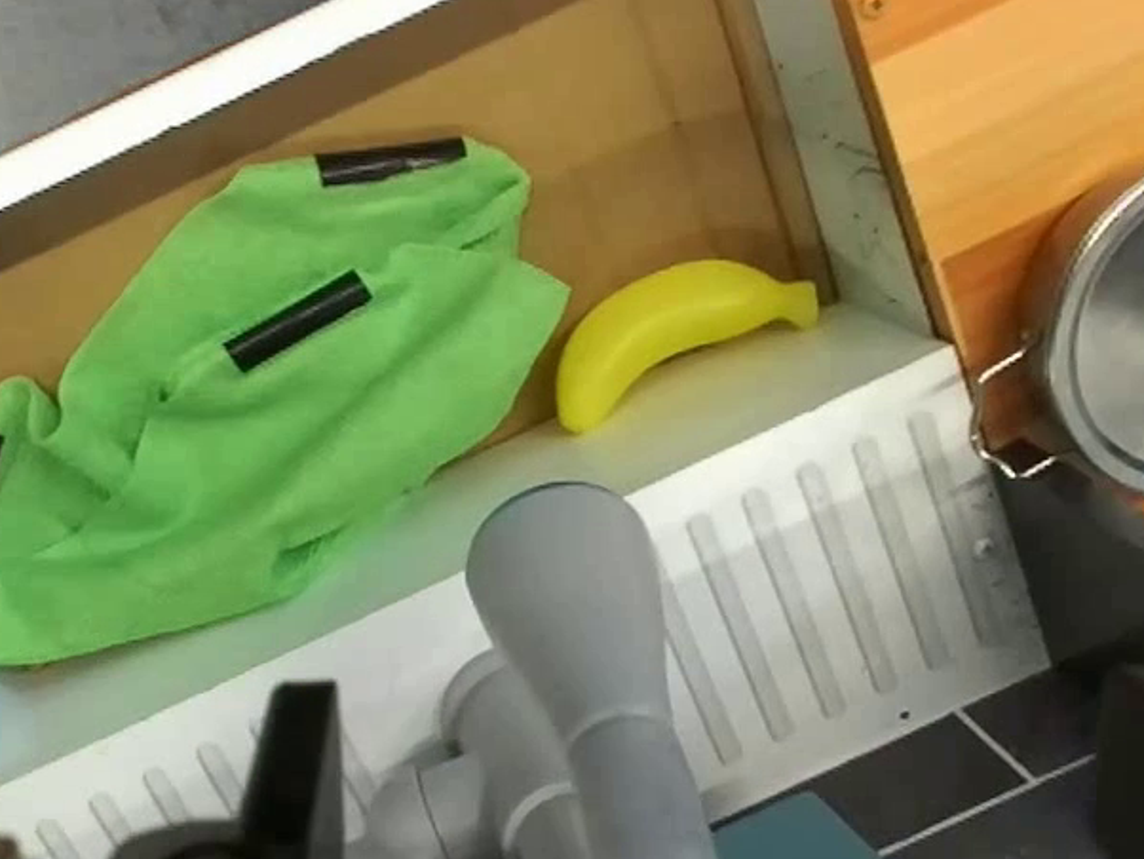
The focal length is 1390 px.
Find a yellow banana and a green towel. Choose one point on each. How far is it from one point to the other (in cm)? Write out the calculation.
Yellow banana: at (704, 299), depth: about 47.1 cm
Green towel: at (196, 474), depth: about 47.4 cm
Offset in the image plane: about 18.2 cm
Depth offset = 47.4 - 47.1 = 0.3 cm
Total distance = sqrt(offset in the image plane^2 + depth offset^2) = sqrt(18.2^2 + 0.3^2) = 18.2 cm
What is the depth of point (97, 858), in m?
0.44
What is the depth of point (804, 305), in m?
0.47
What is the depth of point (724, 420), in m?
0.44
